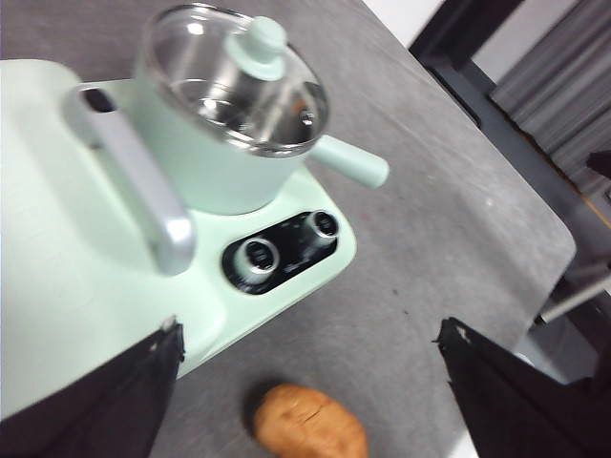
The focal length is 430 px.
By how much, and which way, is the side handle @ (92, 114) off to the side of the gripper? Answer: 142 mm left.
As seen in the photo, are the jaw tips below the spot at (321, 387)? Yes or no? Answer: No.
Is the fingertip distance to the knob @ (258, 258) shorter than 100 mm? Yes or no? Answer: No.
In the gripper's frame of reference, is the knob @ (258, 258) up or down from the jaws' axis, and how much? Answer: 71 mm down.
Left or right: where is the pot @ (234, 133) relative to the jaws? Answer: Left.
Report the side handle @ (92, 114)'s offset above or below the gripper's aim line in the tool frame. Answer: 43 mm up.
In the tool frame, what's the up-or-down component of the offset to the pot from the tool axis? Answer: 28 mm up.
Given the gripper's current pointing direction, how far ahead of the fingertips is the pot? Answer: 203 mm.
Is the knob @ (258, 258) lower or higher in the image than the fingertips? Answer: Higher.
